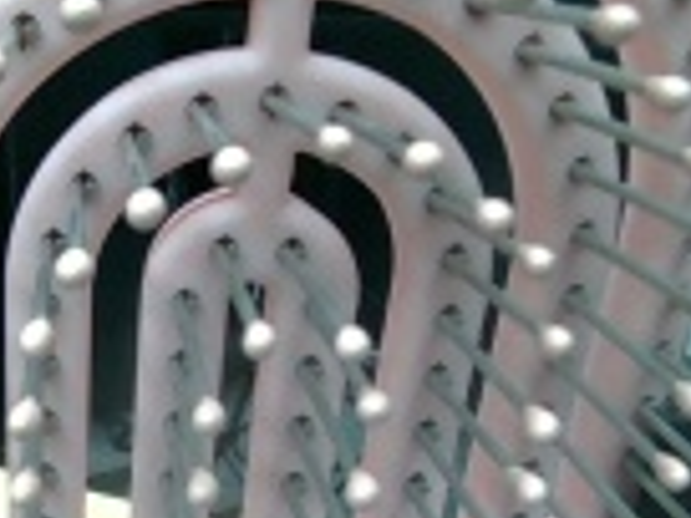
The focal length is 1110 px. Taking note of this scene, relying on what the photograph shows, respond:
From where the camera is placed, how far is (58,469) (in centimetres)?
8.1

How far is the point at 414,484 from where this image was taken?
0.282 feet

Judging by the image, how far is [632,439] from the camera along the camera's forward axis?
8.6cm

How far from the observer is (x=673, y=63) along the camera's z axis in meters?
0.084

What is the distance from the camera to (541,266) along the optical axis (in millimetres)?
83
